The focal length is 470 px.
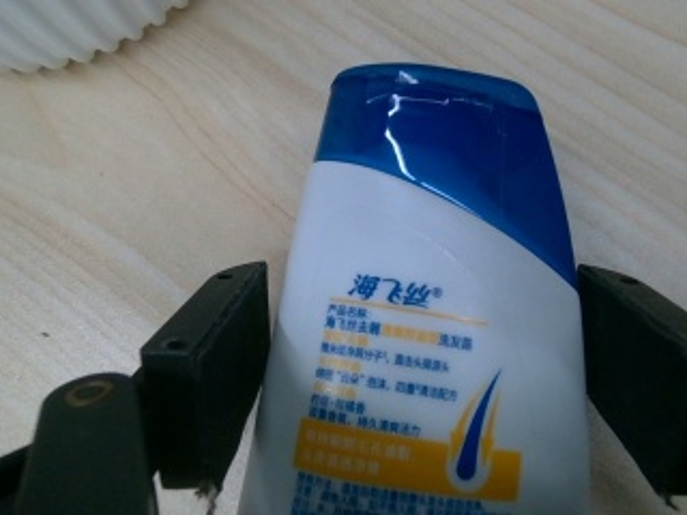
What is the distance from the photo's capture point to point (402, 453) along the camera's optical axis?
6.9cm

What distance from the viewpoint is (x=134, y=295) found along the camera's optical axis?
4.57 inches

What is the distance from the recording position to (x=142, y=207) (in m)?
0.121

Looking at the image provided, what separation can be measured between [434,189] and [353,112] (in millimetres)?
22

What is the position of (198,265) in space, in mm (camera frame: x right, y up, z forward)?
(-35, -2, 116)

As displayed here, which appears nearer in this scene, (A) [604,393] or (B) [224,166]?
(A) [604,393]

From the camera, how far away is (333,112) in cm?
8.9

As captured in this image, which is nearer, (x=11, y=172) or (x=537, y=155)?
(x=537, y=155)

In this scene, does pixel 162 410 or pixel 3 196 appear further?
pixel 3 196

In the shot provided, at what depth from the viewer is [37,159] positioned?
0.416 feet

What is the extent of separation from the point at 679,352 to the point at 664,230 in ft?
0.188

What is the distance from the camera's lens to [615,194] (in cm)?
10.8

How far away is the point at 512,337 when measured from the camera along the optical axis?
0.239 feet

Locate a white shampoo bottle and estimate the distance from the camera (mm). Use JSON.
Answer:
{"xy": [424, 245], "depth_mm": 76}

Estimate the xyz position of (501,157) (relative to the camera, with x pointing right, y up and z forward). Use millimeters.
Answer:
(28, 17, 80)

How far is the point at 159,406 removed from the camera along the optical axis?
0.065 metres

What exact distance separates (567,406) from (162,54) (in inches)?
5.10

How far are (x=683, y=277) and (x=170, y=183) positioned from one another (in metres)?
0.126
